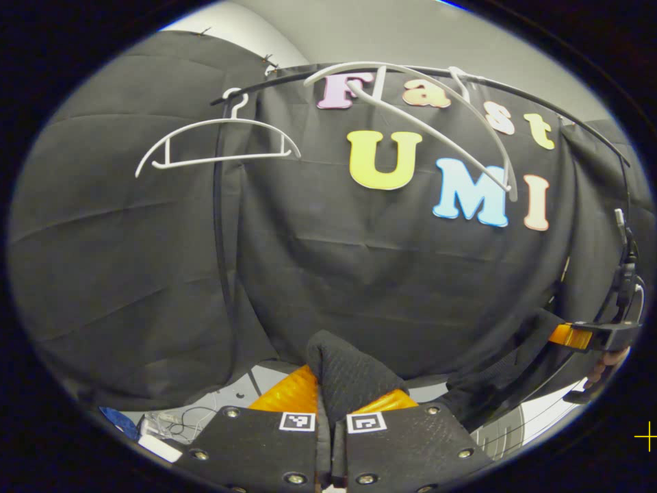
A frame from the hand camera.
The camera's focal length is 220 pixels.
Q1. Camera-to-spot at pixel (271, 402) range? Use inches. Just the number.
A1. 2.7

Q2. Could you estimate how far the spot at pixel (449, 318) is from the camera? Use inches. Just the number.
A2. 28.9

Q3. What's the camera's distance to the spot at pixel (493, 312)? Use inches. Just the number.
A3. 25.3

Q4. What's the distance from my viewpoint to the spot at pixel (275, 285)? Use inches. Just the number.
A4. 35.9

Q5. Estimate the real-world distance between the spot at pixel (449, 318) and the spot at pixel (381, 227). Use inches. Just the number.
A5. 19.8

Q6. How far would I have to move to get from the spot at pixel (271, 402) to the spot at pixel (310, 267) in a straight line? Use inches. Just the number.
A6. 30.9

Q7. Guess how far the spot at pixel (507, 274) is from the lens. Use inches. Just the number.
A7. 23.5

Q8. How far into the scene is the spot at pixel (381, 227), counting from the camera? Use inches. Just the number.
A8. 29.5

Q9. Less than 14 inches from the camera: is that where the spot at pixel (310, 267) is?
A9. Nope.

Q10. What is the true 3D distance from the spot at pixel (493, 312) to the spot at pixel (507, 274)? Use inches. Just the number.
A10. 7.3

